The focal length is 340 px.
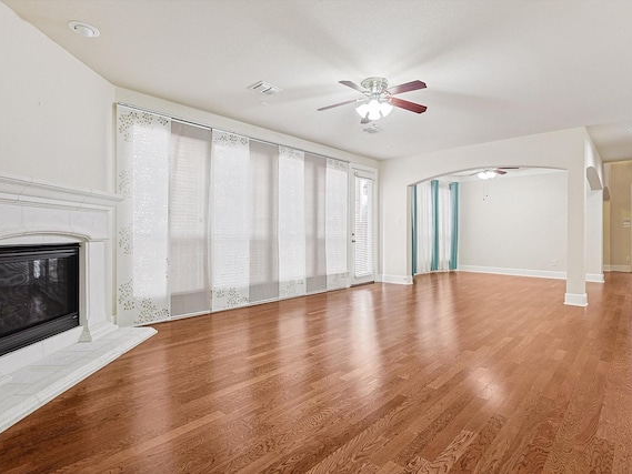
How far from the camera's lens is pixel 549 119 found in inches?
194

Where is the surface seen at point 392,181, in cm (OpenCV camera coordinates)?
(173, -126, 770)

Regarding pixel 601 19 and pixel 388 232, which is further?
pixel 388 232

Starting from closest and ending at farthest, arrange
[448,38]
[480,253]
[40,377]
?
[40,377] < [448,38] < [480,253]

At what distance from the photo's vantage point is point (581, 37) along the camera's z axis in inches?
113

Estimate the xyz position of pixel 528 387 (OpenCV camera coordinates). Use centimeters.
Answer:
(153, 109, 246)

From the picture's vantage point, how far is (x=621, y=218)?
31.1ft

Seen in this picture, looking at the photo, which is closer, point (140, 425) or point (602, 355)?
point (140, 425)

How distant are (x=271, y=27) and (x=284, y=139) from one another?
2975mm

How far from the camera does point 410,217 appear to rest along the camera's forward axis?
7593mm

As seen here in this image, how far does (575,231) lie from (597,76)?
8.49 feet

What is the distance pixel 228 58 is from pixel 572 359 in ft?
13.8

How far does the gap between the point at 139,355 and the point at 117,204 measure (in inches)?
70.2

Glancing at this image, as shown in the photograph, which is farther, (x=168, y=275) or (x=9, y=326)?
(x=168, y=275)

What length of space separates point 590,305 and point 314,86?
5265mm

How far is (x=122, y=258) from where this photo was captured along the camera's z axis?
3922 mm

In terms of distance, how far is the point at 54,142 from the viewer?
122 inches

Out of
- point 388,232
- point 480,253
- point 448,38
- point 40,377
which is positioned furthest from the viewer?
point 480,253

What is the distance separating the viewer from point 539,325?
4147 mm

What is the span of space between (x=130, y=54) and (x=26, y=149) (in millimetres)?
1269

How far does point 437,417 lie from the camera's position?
81.1 inches

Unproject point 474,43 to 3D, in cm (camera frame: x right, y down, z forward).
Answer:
(138, -168, 297)

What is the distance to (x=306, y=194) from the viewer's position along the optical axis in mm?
6097
